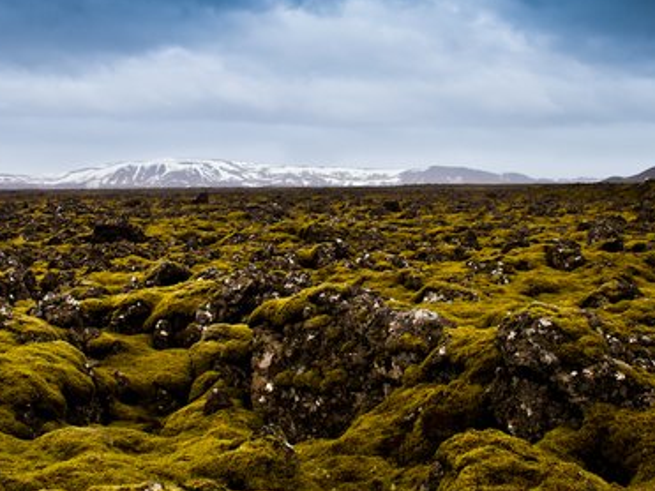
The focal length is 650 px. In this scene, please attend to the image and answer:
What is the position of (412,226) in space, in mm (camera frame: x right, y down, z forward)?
(6874, -1595, 54888)

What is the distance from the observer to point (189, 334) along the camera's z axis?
65.5ft

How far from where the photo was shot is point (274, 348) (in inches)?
634

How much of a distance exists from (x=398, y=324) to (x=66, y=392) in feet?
25.3

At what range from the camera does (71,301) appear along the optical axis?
20.7m

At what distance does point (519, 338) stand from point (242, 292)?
32.3 feet

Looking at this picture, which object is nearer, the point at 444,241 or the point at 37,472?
the point at 37,472

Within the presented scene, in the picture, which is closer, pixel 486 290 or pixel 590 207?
pixel 486 290

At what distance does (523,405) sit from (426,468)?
204 centimetres

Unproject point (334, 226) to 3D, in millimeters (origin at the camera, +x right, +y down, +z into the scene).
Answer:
(441, -1431, 49418)

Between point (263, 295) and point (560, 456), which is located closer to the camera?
point (560, 456)

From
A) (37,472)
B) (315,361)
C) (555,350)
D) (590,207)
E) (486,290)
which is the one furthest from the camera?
(590,207)

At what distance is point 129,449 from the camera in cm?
1238

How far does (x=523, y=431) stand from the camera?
1153 centimetres

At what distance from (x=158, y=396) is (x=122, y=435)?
3.62m

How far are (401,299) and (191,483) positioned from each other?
51.5ft

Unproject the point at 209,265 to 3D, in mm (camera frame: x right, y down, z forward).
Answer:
(-5866, 1002, 31740)

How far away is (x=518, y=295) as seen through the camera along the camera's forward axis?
25035 mm

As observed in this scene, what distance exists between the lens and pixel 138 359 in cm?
1822

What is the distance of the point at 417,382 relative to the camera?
13682 millimetres

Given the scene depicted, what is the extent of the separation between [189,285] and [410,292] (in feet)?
28.1

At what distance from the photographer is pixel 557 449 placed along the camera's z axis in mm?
10841

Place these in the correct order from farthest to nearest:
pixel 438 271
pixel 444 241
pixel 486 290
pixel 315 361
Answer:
pixel 444 241 > pixel 438 271 > pixel 486 290 > pixel 315 361
